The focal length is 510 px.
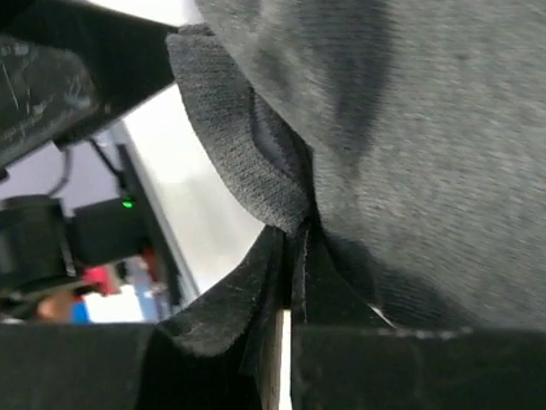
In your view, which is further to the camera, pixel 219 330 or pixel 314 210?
pixel 314 210

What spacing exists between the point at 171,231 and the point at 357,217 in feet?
1.085

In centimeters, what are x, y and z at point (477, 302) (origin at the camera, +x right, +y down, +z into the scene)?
(3.8, 1.8, 9.2)

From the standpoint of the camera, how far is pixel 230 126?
0.459ft

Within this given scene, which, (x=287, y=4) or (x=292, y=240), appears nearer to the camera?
(x=287, y=4)

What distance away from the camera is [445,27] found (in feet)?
0.267

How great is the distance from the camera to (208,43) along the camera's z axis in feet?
0.427

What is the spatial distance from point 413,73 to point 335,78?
16mm

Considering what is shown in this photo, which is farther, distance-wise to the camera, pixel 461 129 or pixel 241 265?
pixel 241 265

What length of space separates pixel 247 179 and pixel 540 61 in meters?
0.086

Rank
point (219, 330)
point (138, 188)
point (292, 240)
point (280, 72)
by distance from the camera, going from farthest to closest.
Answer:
point (138, 188)
point (292, 240)
point (280, 72)
point (219, 330)

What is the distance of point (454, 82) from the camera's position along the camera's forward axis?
0.084m

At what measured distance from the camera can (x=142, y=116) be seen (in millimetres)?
417

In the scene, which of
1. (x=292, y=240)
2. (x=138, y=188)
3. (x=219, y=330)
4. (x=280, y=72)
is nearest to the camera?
(x=219, y=330)

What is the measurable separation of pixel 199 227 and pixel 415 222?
23.8 centimetres

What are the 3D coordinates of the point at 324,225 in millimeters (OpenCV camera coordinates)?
(13, 5, 130)

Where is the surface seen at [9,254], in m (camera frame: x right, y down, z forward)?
(-0.218, 0.041, 0.443)

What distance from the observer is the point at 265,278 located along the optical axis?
10.1 centimetres

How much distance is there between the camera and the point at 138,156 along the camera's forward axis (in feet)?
1.622

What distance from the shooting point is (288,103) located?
107 millimetres

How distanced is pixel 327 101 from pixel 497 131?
0.113 ft

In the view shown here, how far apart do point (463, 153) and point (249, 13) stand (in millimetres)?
50

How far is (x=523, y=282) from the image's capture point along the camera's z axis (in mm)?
82
